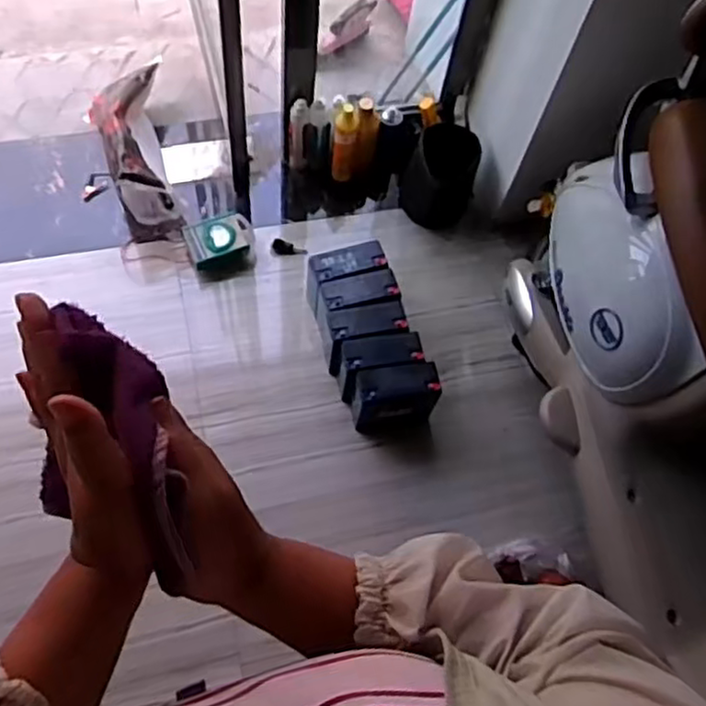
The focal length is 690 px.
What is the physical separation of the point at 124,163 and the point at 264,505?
33.74 inches

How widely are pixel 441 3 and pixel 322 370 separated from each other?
1032 mm

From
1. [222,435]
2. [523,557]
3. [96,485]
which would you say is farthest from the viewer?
[222,435]

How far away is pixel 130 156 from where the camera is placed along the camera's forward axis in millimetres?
1597

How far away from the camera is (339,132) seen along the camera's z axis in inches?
68.97

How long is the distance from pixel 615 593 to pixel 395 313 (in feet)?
2.31

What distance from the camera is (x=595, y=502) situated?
129.4 cm

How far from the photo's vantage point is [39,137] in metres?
1.80

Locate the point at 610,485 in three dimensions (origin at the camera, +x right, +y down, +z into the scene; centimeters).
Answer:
(47.6, 24.5, 127.1)

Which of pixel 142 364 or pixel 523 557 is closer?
pixel 142 364

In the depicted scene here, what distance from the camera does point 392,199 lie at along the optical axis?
2.02 metres

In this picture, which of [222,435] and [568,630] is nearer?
[568,630]

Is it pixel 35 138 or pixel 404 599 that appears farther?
pixel 35 138

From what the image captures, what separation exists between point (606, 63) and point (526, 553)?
1.03 meters

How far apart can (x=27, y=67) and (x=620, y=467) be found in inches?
78.04

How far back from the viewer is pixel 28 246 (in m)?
1.71

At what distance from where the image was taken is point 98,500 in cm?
35.5

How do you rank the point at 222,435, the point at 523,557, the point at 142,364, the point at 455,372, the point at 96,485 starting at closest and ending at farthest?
1. the point at 96,485
2. the point at 142,364
3. the point at 523,557
4. the point at 222,435
5. the point at 455,372

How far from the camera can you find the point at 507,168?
171.6cm

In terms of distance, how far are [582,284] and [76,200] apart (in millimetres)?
1256

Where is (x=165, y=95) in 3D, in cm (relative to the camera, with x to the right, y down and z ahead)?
(-55.9, -76.6, 204.4)

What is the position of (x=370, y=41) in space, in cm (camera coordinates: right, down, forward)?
(5.5, -96.3, 212.8)

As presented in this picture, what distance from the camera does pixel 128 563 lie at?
364 mm
